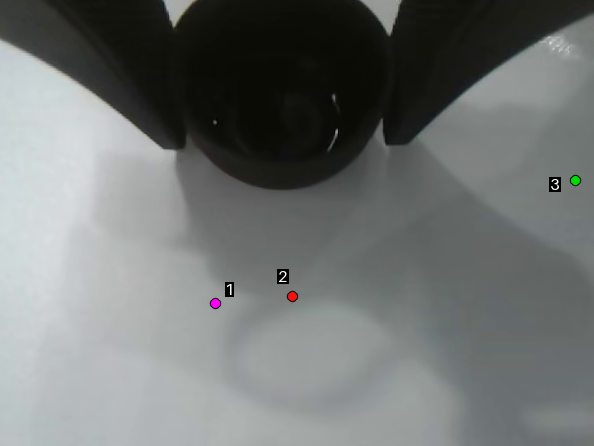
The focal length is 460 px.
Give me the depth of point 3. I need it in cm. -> 13 cm
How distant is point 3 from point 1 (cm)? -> 11 cm
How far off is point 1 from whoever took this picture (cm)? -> 12 cm
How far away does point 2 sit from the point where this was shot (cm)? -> 12 cm
